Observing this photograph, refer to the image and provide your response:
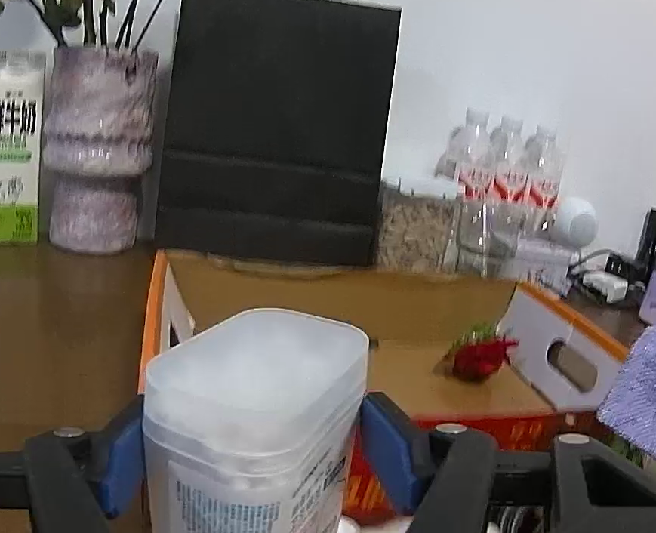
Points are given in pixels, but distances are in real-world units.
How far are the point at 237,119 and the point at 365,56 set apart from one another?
0.540ft

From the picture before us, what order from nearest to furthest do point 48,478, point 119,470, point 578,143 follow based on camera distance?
point 48,478 < point 119,470 < point 578,143

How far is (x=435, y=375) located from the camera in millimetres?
454

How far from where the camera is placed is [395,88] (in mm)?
745

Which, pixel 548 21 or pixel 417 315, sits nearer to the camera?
pixel 417 315

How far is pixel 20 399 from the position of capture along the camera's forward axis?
0.319m

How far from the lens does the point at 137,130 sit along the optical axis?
1.960 feet

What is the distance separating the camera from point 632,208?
886 mm

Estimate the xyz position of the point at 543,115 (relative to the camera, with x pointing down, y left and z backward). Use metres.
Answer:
(-0.227, -0.333, -0.800)

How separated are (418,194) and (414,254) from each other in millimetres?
77

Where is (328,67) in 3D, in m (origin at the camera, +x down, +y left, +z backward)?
(-0.225, -0.004, -0.615)

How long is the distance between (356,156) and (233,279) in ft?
0.871

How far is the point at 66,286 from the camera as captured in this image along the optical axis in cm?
51.1

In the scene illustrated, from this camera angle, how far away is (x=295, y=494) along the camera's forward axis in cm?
11.4

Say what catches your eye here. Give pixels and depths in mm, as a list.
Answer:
- red cardboard box [426,358]: 483 mm

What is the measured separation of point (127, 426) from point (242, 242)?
1.775ft

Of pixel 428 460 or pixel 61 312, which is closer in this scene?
pixel 428 460

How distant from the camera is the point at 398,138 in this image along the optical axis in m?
0.768
